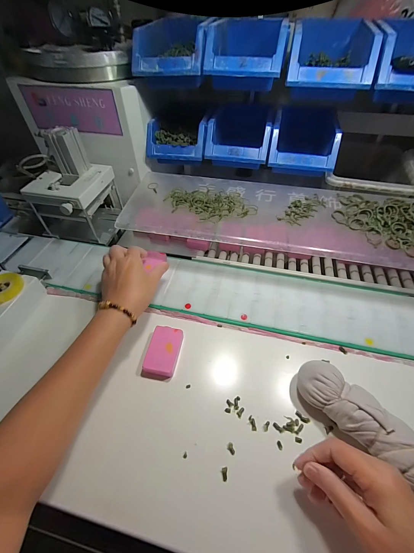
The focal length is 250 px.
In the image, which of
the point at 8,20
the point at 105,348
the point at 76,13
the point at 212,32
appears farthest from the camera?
the point at 8,20

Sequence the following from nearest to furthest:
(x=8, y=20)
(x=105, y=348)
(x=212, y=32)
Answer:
(x=105, y=348) < (x=212, y=32) < (x=8, y=20)

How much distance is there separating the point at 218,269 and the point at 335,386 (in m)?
0.266

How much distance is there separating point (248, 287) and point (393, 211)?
26.0 centimetres

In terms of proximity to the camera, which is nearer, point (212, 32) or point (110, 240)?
point (212, 32)

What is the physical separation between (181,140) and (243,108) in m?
0.202

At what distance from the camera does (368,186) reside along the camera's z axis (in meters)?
0.457

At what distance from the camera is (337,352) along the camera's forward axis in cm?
38.0

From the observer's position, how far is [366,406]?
27.9cm

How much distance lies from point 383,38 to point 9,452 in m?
0.658

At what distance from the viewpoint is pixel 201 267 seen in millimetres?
486

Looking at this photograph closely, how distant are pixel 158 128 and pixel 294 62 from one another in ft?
0.949

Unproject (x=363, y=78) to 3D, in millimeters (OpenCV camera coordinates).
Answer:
(233, -295, 371)

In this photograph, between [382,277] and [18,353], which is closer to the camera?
[18,353]

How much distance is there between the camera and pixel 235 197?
0.459 m

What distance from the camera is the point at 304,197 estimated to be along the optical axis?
0.462 m

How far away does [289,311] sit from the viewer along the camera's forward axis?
41.4 centimetres

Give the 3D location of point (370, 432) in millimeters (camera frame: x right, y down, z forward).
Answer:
(178, 169, 271)

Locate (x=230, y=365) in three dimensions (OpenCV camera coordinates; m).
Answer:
(0.034, 0.130, 0.365)

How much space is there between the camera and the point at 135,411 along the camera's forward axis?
0.342 meters

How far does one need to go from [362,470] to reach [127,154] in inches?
24.12

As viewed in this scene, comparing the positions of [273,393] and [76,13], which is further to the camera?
[76,13]

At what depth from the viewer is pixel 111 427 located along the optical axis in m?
0.328
